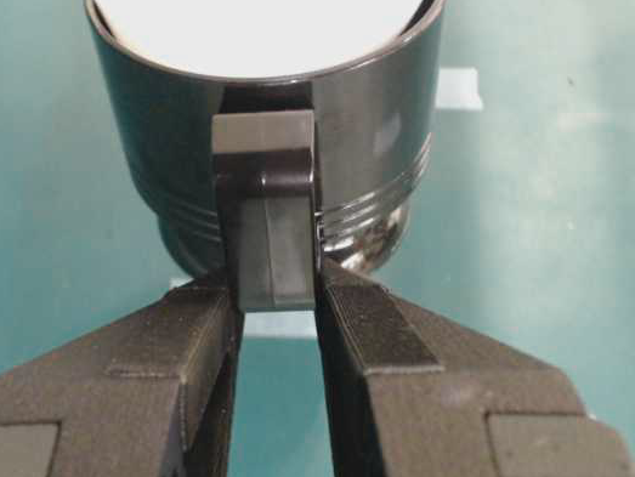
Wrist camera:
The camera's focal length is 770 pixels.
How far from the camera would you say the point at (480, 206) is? Roughly 24.5 cm.
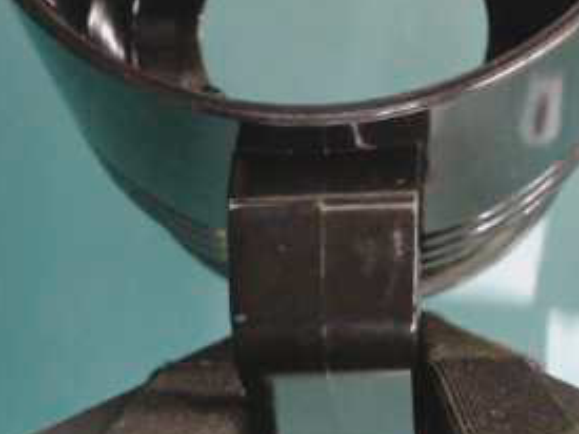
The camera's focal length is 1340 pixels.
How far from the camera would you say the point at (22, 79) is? Roughly 30.3 cm.
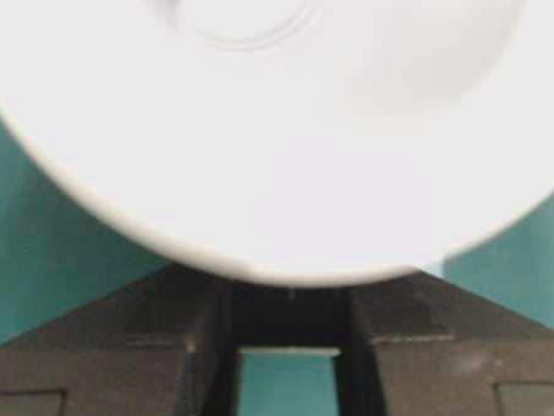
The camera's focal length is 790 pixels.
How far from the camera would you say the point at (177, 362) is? Roughly 8.2 cm.
